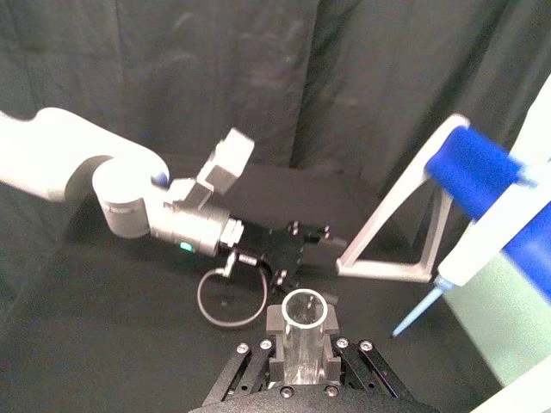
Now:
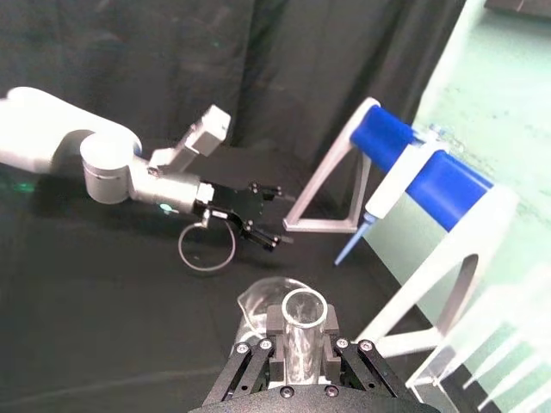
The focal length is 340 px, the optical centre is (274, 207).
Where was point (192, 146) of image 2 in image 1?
[206, 181]
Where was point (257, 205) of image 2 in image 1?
[296, 250]
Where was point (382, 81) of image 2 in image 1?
[475, 92]
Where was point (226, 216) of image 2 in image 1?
[255, 263]
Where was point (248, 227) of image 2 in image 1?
[279, 280]
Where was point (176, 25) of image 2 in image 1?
[233, 37]
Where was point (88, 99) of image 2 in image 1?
[144, 117]
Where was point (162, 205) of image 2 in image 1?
[182, 243]
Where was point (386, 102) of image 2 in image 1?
[479, 120]
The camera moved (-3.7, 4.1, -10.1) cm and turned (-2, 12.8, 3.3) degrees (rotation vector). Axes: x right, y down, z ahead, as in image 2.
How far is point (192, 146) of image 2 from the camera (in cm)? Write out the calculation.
Same point in image 1: (206, 181)
Lens distortion: small
With the camera's turn undone = (206, 181) rotated by (2, -12.8, -3.3) degrees = (120, 173)
Parallax in x = 120 - 192 = -72 px
Pixels from centre = 120 - 274 = -154 px
Depth = (focal length · move right - pixels from centre · move ahead) / parallax = (340 · (-3.7) - (-154) · (-10.1)) / (-72) = (-1258 - 1555.4) / (-72) = -2813.4 / (-72) = 39.1 cm
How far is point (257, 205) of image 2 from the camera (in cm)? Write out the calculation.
Same point in image 1: (296, 250)
Lens distortion: small
With the camera's turn undone = (296, 250) rotated by (2, -12.8, -3.3) degrees = (222, 239)
Parallax in x = 222 - 257 = -35 px
Pixels from centre = 222 - 274 = -52 px
Depth = (focal length · move right - pixels from centre · move ahead) / parallax = (340 · (-3.7) - (-52) · (-10.1)) / (-35) = (-1258 - 525.2) / (-35) = -1783.2 / (-35) = 50.9 cm
